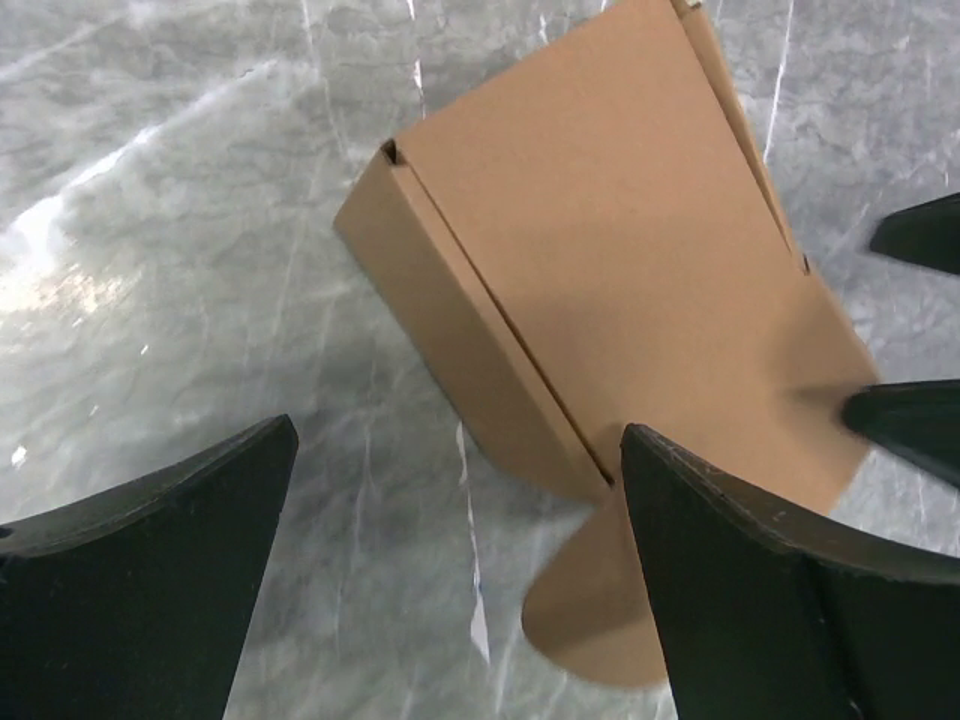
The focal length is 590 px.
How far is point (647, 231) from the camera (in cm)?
16.3
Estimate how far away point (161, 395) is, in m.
0.165
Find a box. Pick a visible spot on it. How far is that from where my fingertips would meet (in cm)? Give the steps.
Where the fingertips would meet: at (454, 433), depth ≈ 14.9 cm
Box: at (572, 236), depth ≈ 15.3 cm
Ahead = object depth - fingertip depth = 15.3 - 14.9 = 0.4 cm
Right of the fingertips ≈ 3.0 cm
Down from the fingertips ≈ -5.1 cm
Straight-line distance = sqrt(ahead^2 + right^2 + down^2) = sqrt(0.4^2 + 3.0^2 + (-5.1)^2) = 5.9 cm
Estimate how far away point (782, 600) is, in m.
0.070
